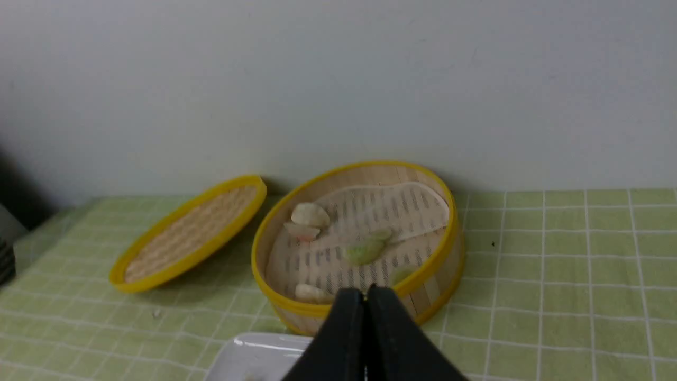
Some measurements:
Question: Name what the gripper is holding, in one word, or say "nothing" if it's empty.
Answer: Nothing

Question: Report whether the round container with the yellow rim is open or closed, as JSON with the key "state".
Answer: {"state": "open"}

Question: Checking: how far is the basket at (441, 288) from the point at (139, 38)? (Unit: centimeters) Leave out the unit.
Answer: 50.6

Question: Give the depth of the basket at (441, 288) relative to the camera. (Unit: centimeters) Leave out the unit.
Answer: 52.4

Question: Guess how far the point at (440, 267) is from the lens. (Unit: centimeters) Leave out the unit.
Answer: 51.1

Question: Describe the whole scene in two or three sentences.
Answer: A round, yellow-rimmed basket holding several small white, pinkish and green items sits on a green surface with a white grid pattern. A matching round, yellow-rimmed piece that looks like its lid is to the left, and part of a pale, shiny tray or plate is in front. A plain, light grey wall fills the background, and a dark gripper reaches in from the bottom.

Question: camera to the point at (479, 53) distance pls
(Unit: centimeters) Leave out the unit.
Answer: 52.3

